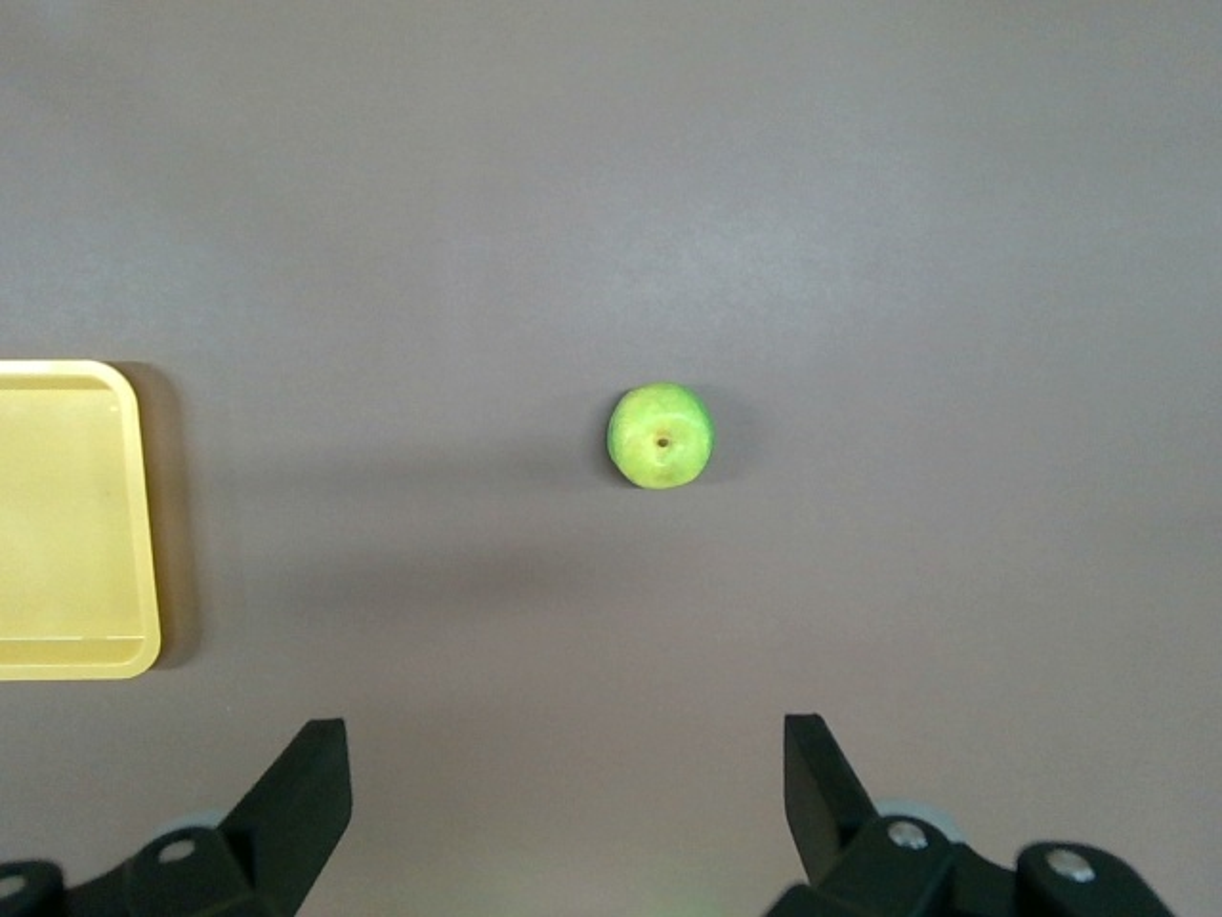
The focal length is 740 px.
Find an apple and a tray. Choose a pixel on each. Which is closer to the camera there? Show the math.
Apple: pixel (659, 430), depth ~ 53.9 cm
Tray: pixel (79, 591), depth ~ 62.9 cm
Comparison: 53.9 < 62.9
Answer: apple
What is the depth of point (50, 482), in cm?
61.3
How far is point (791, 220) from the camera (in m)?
0.58
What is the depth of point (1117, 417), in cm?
60.4
